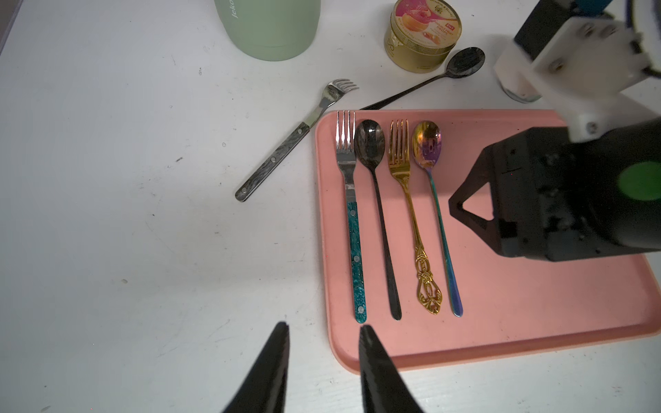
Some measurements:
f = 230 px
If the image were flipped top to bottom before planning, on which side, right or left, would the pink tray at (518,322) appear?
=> right
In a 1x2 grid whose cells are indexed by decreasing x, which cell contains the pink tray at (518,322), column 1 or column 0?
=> column 0
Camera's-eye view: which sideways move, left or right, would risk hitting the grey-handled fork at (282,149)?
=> left
